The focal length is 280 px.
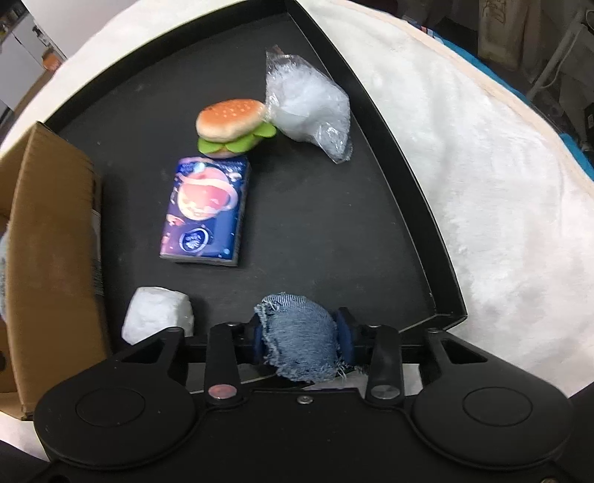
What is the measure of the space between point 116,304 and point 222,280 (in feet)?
0.30

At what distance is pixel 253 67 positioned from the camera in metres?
0.20

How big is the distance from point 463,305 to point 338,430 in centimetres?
10.6

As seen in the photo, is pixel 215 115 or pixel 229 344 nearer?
pixel 229 344

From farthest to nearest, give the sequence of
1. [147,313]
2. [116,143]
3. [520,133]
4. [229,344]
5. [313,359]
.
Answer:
[116,143] → [520,133] → [147,313] → [313,359] → [229,344]

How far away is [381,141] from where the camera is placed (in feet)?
0.51

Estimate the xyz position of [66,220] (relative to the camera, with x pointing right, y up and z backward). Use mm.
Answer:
(-156, 16, -131)

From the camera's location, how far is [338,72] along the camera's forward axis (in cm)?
17.4

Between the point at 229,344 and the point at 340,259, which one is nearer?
the point at 229,344

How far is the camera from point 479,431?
0.04 m

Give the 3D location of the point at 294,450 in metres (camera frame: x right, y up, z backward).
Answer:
(-0.002, -0.037, -0.040)

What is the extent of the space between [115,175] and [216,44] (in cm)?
16.3

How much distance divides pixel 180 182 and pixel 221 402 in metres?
0.14

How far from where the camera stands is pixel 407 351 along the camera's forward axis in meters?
0.08

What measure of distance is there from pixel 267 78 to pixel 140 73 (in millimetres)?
188

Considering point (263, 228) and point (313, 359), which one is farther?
point (263, 228)

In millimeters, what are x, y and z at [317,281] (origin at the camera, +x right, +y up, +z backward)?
(8, -21, -157)

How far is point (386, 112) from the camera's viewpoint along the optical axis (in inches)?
6.99

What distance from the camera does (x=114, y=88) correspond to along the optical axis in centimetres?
22.2

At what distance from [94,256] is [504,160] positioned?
0.983 feet

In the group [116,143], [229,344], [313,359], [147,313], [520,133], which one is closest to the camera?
[229,344]

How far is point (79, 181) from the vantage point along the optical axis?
0.15m

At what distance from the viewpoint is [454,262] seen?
0.482 feet
